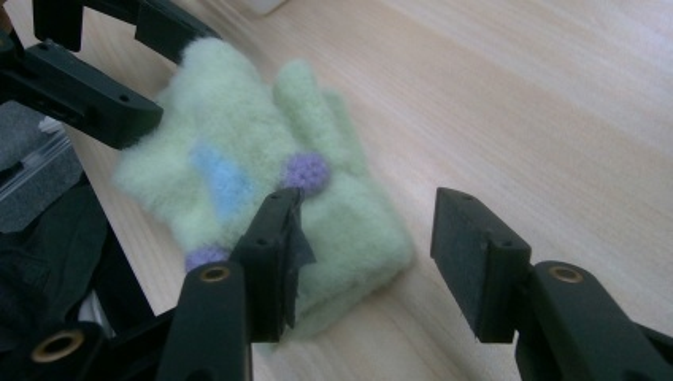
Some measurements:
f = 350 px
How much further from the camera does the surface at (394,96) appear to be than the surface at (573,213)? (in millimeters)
43mm.
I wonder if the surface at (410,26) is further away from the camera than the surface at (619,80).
Yes.
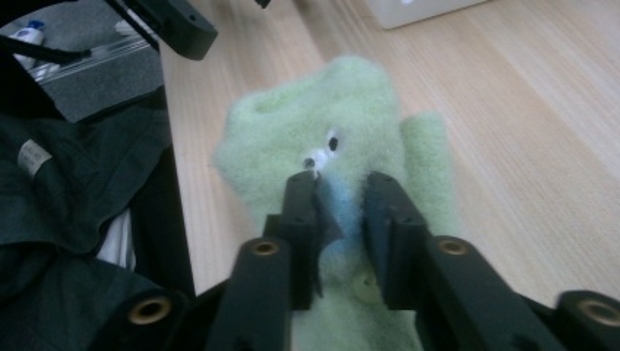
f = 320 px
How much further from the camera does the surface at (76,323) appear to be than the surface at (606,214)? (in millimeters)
72mm.
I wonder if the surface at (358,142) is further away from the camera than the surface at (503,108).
No.
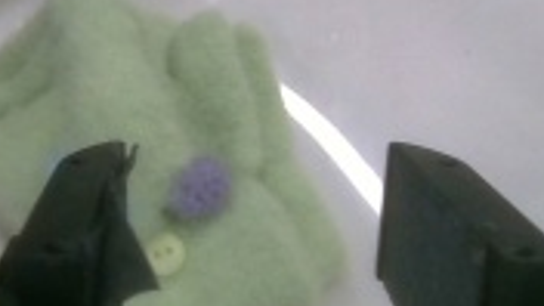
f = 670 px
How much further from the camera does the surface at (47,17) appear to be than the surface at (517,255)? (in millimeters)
111mm.
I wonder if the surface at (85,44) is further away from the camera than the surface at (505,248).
Yes.
